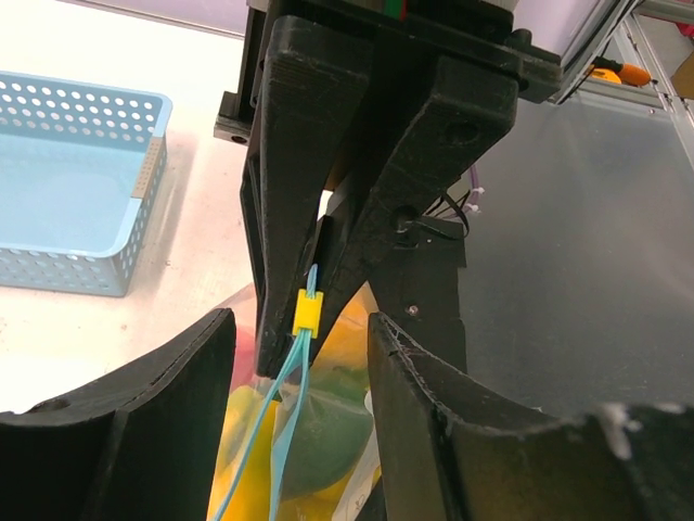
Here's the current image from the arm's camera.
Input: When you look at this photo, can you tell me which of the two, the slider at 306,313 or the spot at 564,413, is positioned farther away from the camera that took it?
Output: Of the slider at 306,313 and the spot at 564,413, the camera is farther from the spot at 564,413.
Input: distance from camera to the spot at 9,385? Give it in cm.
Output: The spot at 9,385 appears at a camera distance of 37.0 cm.
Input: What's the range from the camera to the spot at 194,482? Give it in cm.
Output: Looking through the camera, the spot at 194,482 is about 9.9 cm away.
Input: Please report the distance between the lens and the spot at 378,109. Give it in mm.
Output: Seen from the camera, the spot at 378,109 lies at a depth of 128 mm.
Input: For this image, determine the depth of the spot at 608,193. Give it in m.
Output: The camera sees the spot at 608,193 at a depth of 0.665 m.
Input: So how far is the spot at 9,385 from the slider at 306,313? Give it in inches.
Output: The spot at 9,385 and the slider at 306,313 sit about 14.3 in from each other.
